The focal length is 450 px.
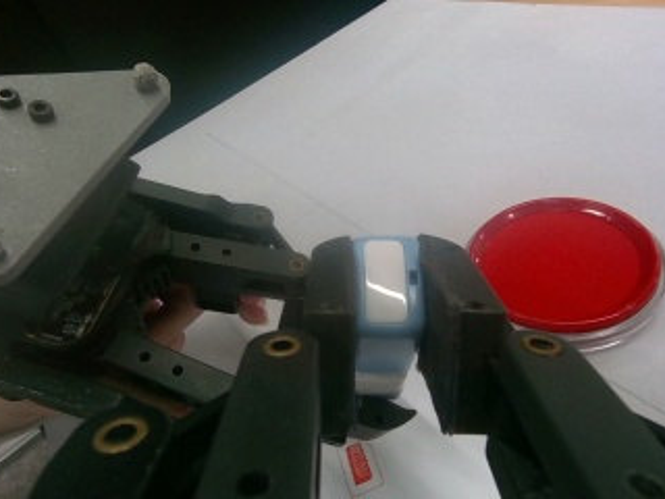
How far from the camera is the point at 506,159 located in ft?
0.89

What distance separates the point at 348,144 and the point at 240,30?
0.61 m

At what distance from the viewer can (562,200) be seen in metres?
0.21

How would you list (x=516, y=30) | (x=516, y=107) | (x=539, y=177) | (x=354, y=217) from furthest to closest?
(x=516, y=30) → (x=516, y=107) → (x=354, y=217) → (x=539, y=177)

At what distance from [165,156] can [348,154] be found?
196mm

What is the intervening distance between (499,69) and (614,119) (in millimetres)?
111

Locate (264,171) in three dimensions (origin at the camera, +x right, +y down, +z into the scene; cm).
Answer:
(-5.2, -6.0, 35.0)

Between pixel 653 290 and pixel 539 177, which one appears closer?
pixel 653 290

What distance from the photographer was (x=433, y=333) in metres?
0.08

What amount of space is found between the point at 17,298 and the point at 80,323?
16 mm

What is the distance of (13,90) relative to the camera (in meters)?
0.09

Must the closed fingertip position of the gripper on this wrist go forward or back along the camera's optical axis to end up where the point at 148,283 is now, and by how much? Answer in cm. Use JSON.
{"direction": "forward", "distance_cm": 3.6}

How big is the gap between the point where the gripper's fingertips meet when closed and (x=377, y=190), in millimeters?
185

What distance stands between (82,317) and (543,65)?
34.3cm

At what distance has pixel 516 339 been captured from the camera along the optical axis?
0.07 metres

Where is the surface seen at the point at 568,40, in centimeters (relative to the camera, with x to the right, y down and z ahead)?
(18.4, -16.3, 34.5)

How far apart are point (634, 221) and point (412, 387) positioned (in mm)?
118

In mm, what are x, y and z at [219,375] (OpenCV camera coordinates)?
(-32, 36, 129)

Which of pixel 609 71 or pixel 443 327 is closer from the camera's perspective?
pixel 443 327

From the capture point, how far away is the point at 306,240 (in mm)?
279

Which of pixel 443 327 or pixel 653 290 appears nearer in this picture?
pixel 443 327

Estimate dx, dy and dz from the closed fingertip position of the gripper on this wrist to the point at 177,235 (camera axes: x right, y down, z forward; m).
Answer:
(-0.063, -0.011, 0.038)

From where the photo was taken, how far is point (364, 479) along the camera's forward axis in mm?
168

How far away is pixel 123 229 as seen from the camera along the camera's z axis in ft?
0.46

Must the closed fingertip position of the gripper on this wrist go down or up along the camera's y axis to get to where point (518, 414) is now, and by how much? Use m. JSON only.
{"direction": "down", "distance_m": 0.017}

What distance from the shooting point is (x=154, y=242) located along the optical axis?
0.470 feet

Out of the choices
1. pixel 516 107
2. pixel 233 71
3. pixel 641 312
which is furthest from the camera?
pixel 233 71
